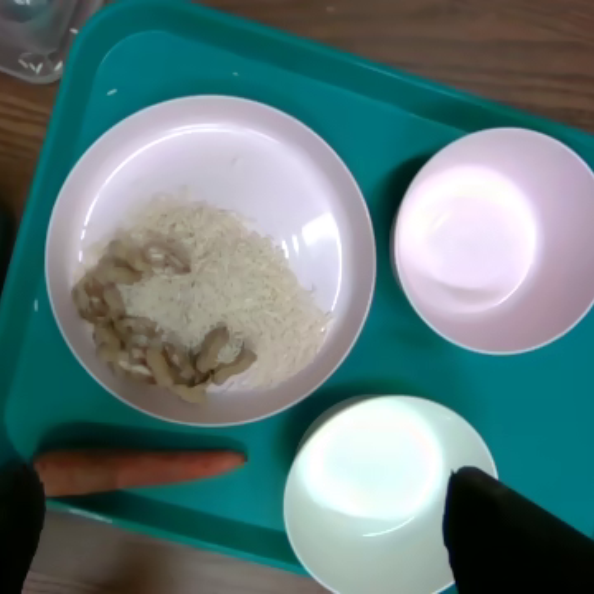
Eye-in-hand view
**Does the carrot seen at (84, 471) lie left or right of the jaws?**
The carrot seen at (84, 471)? left.

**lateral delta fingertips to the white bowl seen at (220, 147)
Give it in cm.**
Just about 1.5 cm to the left.

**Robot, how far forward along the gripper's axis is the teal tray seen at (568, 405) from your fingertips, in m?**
Looks like 0.205 m.

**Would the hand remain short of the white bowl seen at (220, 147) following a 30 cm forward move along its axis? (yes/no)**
no

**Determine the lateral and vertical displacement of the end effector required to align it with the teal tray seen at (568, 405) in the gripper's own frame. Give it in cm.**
Go 20.6 cm to the right and 13.8 cm down.

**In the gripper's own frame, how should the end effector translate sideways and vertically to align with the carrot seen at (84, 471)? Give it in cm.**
The sideways and vertical offset from the gripper's axis to the carrot seen at (84, 471) is 9.0 cm to the left and 14.7 cm down.

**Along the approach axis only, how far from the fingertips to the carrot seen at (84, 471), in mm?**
Something like 156 mm.

